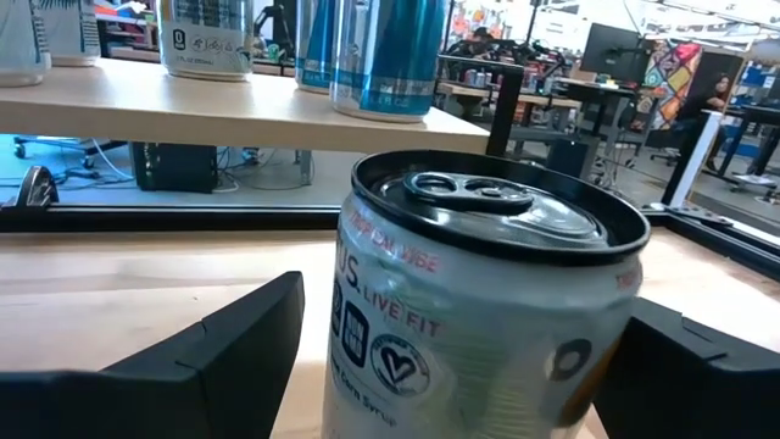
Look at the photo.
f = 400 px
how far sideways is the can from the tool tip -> The lateral offset of the can from the gripper fingertips is 0.3 cm right.
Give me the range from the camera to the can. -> From the lens, the can is about 6.0 cm away.
